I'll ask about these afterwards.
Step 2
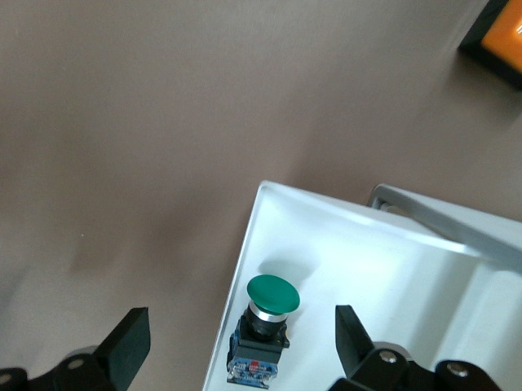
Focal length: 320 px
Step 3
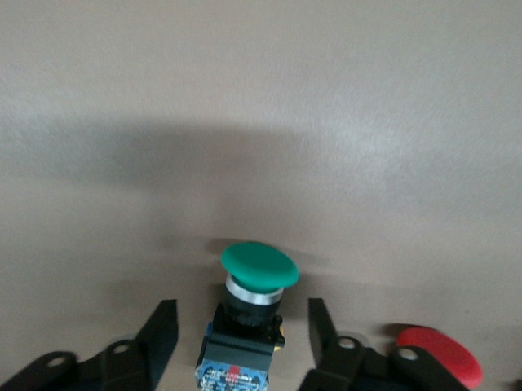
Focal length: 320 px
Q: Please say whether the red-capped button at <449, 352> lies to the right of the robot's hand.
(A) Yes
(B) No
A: (A)
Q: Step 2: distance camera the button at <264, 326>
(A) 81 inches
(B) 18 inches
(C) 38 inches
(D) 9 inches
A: (D)
